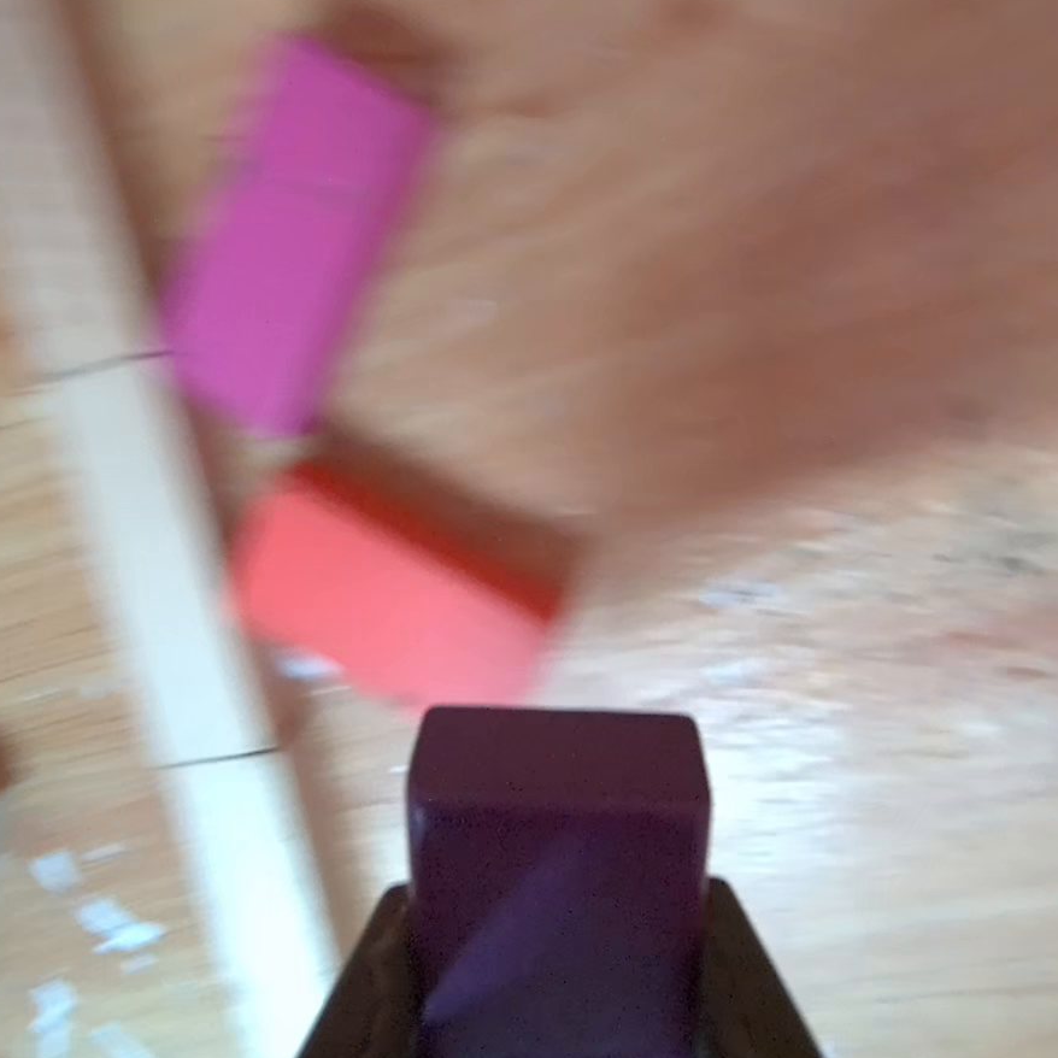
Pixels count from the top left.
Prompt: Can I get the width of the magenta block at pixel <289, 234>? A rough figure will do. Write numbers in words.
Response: Three centimetres.

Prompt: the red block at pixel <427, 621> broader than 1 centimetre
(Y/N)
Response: Y.

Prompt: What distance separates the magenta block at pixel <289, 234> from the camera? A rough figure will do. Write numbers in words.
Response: Fourteen centimetres.

